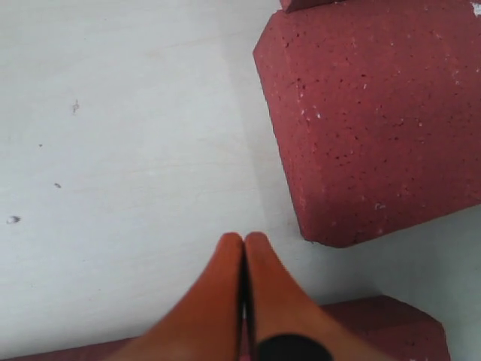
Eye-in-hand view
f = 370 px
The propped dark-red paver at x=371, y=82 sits 11.4 cm from the gripper's fingertips.
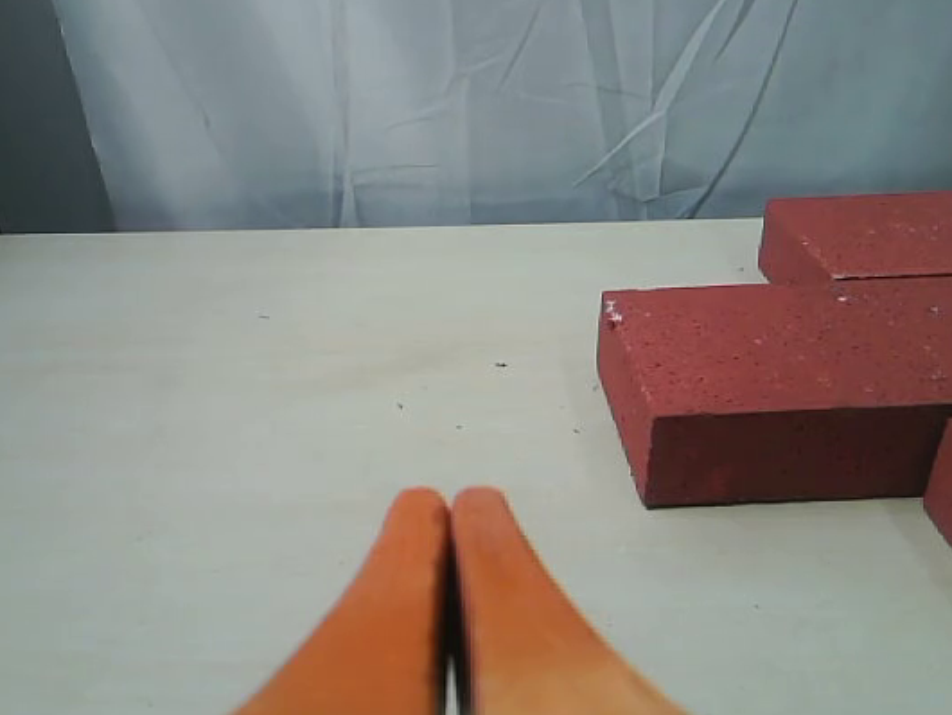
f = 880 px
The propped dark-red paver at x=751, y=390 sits 30.5 cm from the gripper's fingertips.
